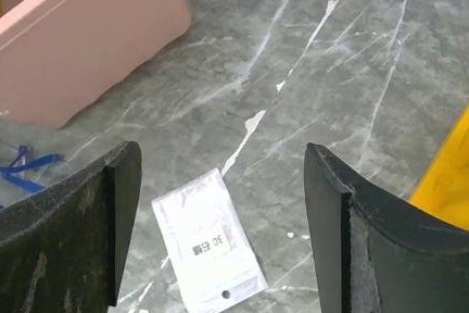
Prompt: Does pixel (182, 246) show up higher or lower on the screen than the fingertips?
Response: lower

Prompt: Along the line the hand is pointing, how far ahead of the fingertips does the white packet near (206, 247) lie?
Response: around 56 millimeters

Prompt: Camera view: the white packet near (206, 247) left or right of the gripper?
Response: left

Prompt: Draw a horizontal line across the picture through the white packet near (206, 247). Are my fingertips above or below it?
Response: above

